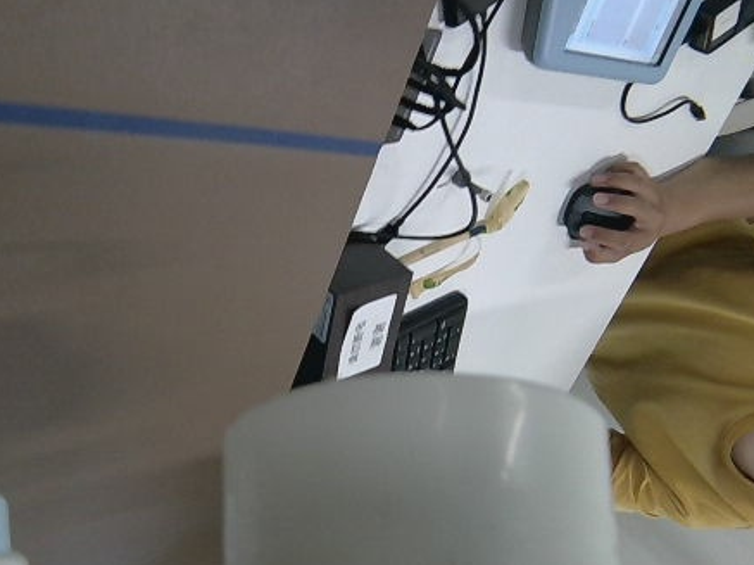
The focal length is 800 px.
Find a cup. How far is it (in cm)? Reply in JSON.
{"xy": [418, 550], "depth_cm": 11.4}
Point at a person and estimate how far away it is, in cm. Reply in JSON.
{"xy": [728, 351], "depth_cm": 116.7}
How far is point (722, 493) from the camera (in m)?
1.176
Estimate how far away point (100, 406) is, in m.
0.476
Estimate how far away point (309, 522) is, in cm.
12.0
